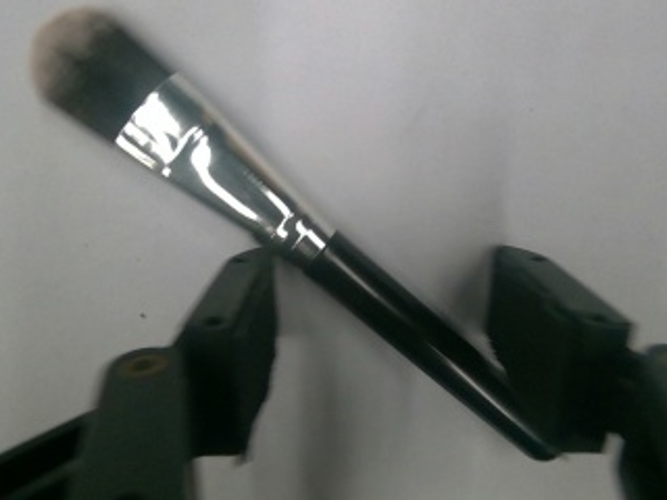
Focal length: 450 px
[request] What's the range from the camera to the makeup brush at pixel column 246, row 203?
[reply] I'd say 9.9 cm.
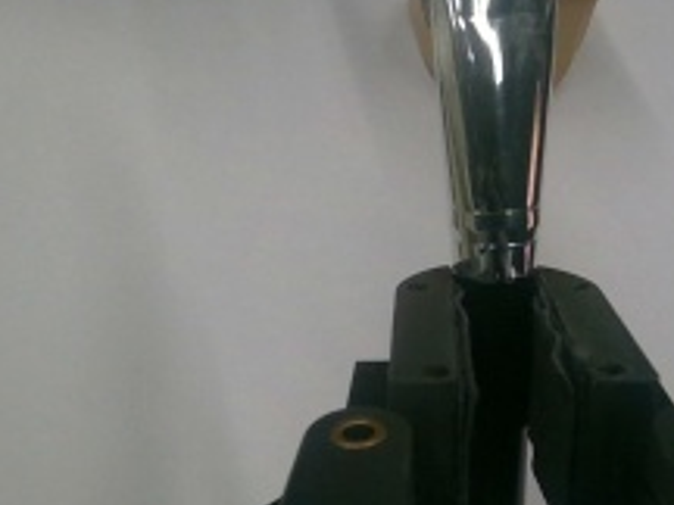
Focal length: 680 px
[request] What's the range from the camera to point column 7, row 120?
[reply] I'd say 27.7 cm.
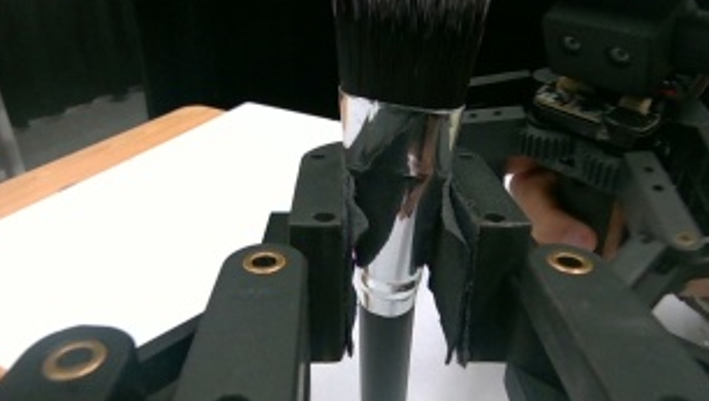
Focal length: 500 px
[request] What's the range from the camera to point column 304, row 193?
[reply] I'd say 9.0 cm.
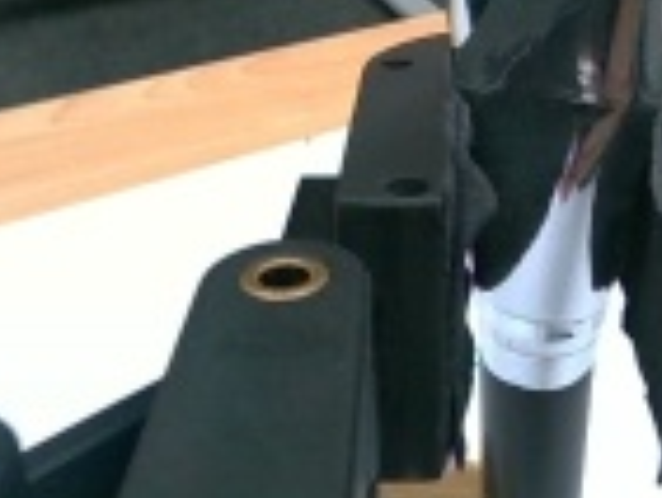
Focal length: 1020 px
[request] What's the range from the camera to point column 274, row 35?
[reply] I'd say 177.8 cm.
